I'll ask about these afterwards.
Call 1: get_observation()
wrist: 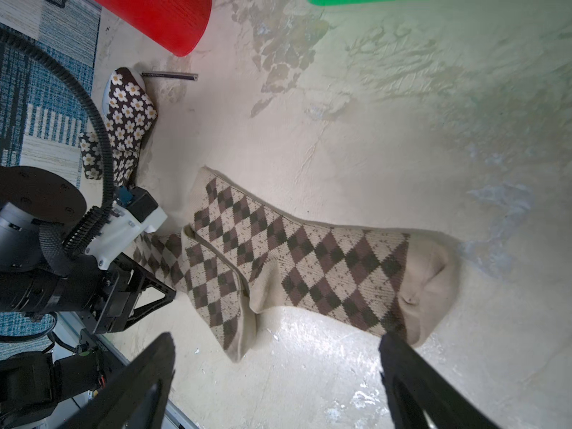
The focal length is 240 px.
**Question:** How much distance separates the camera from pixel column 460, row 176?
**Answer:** Roughly 17.7 cm.

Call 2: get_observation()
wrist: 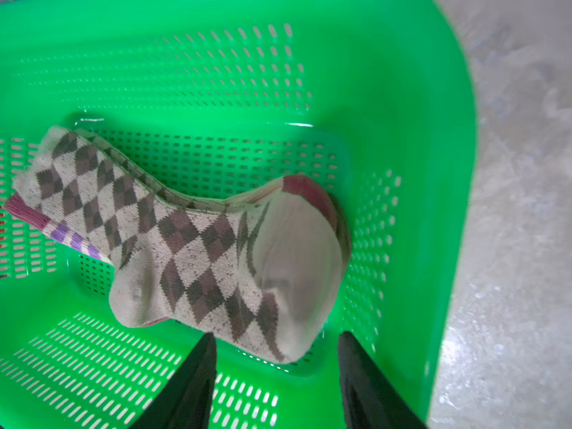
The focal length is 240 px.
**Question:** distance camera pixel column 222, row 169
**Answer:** Roughly 19.9 cm.

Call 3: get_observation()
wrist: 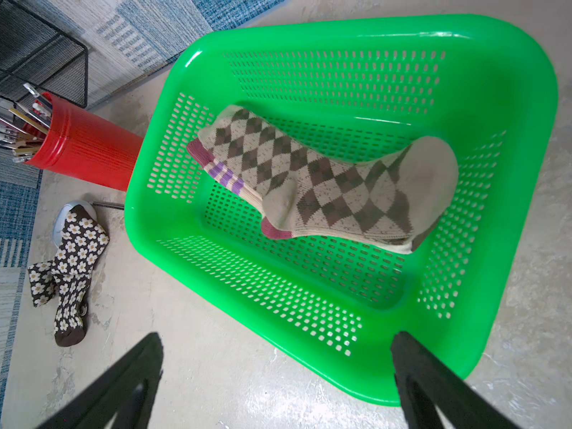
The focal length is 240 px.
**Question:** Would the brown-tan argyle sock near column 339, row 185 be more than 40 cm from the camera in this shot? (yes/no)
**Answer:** No.

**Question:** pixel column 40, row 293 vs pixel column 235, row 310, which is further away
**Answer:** Pixel column 40, row 293.

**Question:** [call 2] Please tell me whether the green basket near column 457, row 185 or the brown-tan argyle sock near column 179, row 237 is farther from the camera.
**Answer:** The brown-tan argyle sock.

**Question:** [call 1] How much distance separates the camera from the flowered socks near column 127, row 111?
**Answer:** Roughly 40.0 cm.

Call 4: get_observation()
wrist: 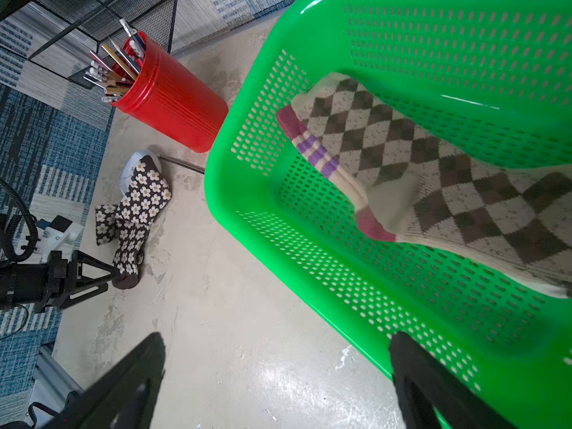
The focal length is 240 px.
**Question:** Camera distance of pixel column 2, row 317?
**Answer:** Roughly 55.4 cm.

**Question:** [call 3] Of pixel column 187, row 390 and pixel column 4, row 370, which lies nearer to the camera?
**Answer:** Pixel column 187, row 390.

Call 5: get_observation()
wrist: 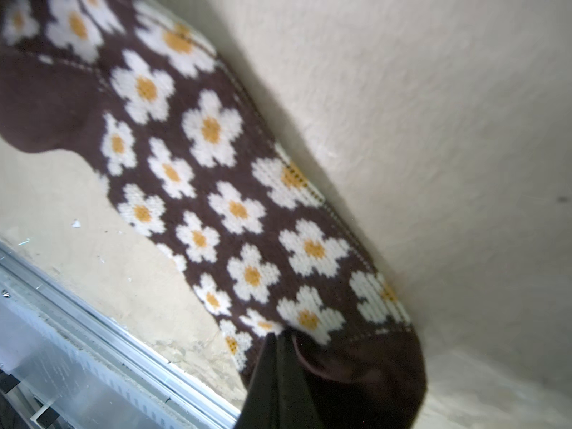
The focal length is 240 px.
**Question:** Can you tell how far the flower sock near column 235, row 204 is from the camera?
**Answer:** Roughly 8.2 cm.

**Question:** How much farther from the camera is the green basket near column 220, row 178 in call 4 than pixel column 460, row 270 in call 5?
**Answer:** 21.7 cm.

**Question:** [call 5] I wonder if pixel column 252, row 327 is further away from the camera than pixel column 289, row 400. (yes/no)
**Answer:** Yes.

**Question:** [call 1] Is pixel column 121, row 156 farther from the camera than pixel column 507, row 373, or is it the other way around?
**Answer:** Pixel column 121, row 156.

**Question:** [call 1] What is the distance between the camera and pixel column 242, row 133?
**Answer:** Roughly 29.3 cm.

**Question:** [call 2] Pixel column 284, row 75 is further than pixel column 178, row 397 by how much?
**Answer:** Roughly 6.8 cm.

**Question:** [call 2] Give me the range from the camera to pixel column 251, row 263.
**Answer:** Roughly 12.3 cm.

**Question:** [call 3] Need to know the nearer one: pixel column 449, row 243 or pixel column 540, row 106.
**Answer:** Pixel column 540, row 106.

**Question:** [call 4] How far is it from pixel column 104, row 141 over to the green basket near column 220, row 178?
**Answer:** Roughly 66.2 cm.

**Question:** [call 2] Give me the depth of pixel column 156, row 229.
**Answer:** Roughly 17.1 cm.

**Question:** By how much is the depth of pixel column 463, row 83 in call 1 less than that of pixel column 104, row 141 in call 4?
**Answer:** 53.4 cm.

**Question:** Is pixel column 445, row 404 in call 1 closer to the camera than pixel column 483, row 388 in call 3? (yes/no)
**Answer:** Yes.

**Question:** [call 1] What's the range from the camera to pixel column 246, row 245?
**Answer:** Roughly 27.7 cm.

